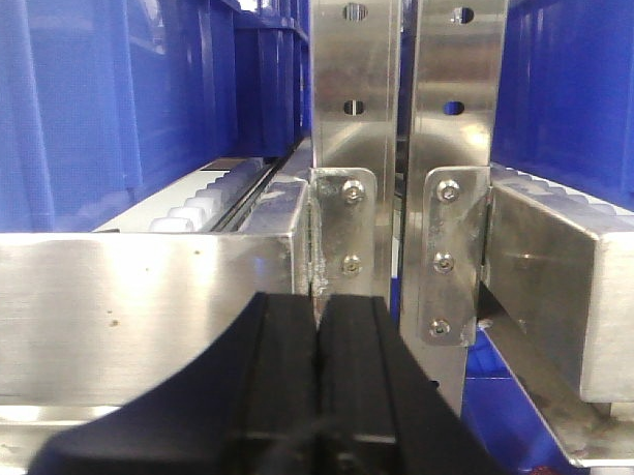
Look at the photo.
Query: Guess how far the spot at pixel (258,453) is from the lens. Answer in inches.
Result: approx. 2.7 inches
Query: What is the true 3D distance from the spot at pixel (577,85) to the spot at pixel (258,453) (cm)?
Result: approx. 42.4 centimetres
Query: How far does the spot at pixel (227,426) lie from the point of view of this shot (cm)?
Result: approx. 6.3 centimetres
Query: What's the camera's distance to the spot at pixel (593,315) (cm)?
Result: approx. 20.4 centimetres
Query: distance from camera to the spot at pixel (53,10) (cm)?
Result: approx. 24.4 centimetres
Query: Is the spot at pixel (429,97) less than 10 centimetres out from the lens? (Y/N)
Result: N
